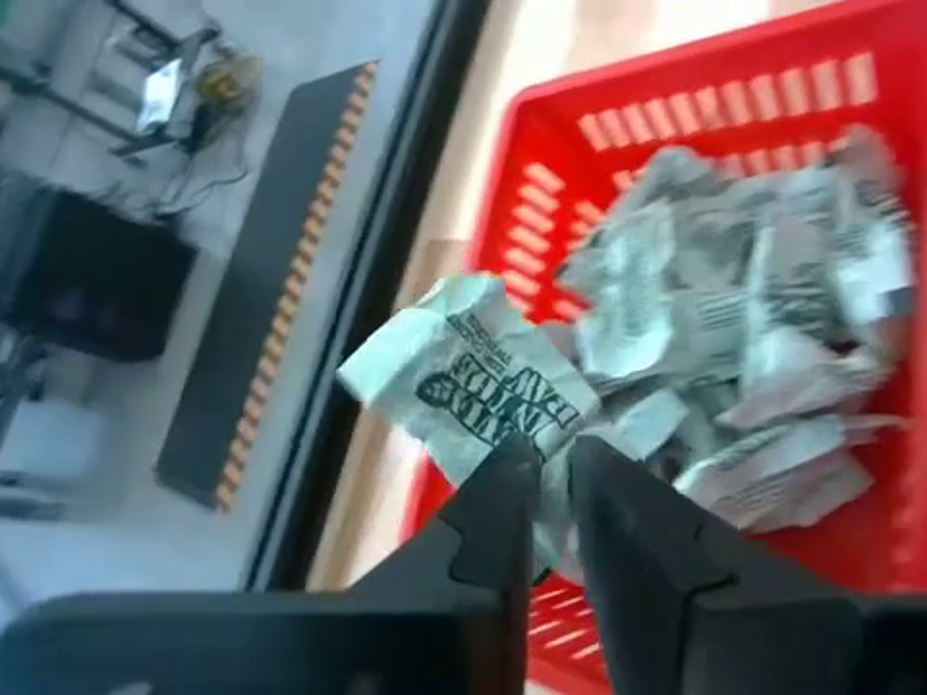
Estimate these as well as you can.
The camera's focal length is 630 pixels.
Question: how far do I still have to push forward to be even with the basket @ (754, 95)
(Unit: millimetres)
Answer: 74

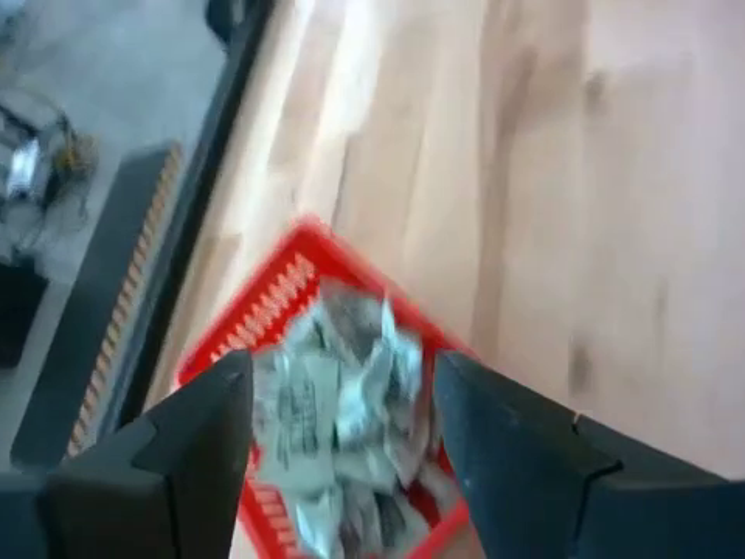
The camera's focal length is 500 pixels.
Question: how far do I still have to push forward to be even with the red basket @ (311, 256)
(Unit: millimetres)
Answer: 155

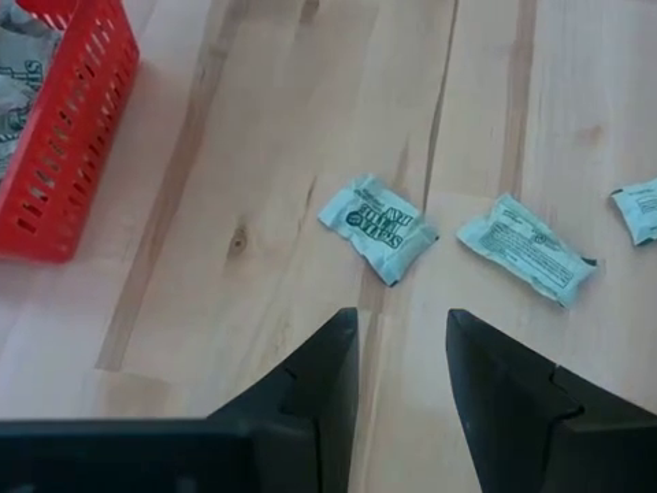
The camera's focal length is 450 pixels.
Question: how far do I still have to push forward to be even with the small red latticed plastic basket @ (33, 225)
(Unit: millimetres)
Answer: 73

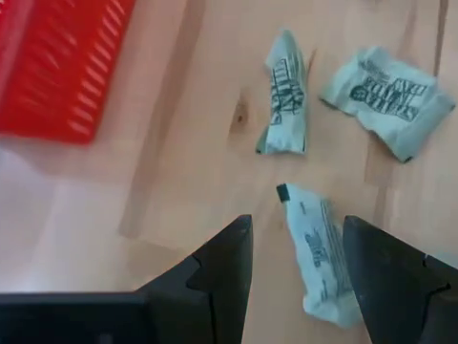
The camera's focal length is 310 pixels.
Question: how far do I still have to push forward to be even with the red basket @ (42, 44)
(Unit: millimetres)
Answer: 35

